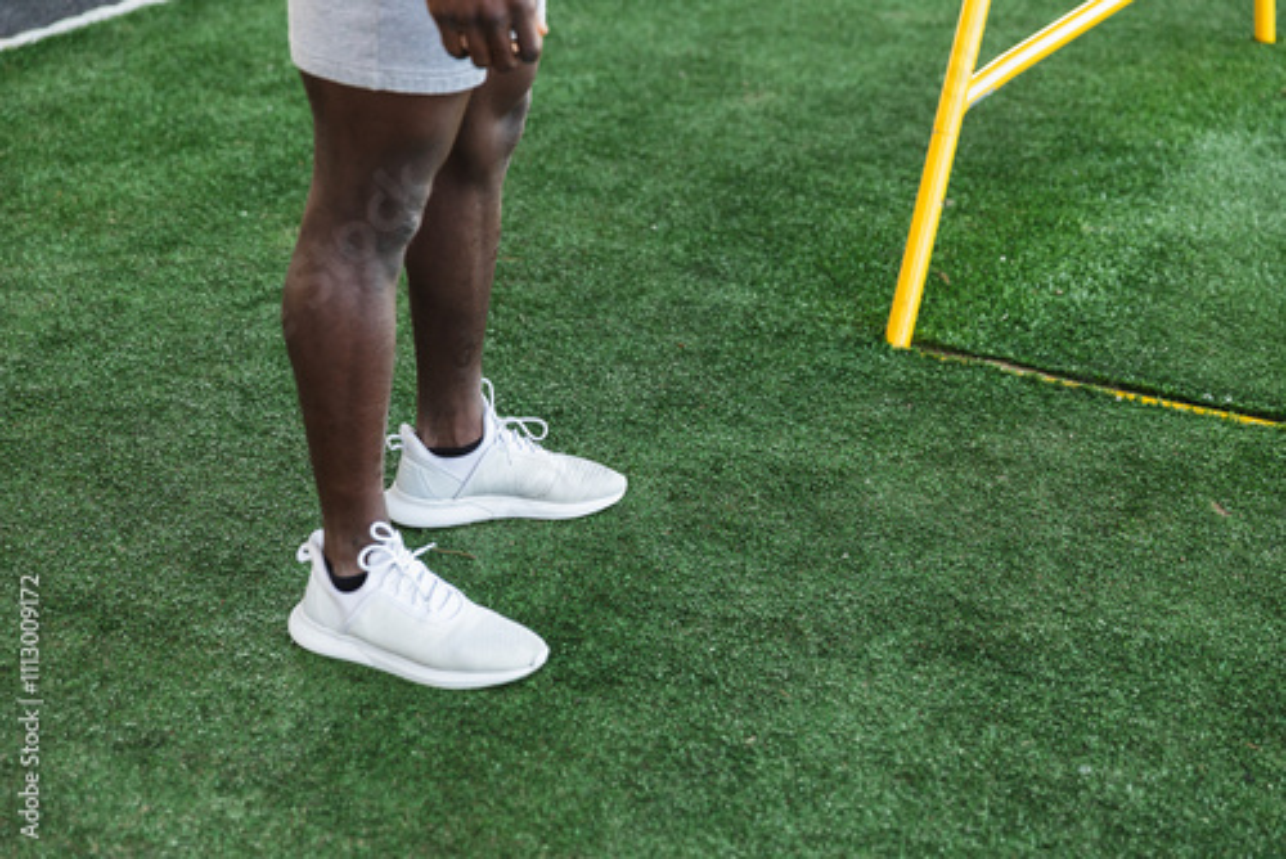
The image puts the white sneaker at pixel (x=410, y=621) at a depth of 2.06 meters.
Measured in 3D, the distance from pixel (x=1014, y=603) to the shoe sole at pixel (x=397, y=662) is 0.71 meters.
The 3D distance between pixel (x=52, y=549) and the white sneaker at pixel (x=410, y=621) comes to 0.47 meters.
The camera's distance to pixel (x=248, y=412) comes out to 2.52 meters.
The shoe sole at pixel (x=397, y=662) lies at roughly 2.07 meters from the camera.
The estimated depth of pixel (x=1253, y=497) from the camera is 2.43 meters.
